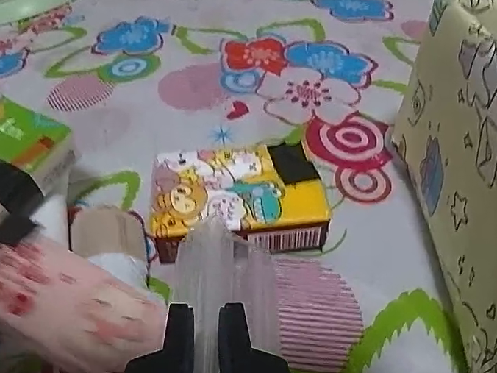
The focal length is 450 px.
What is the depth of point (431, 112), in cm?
17.6
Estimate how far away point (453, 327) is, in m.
0.159
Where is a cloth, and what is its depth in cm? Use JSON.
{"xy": [142, 70], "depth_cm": 33.5}
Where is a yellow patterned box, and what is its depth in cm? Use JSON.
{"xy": [265, 193], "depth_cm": 18.9}
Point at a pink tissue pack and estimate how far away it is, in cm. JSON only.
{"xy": [81, 318], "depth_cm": 13.9}
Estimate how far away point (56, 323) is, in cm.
13.6
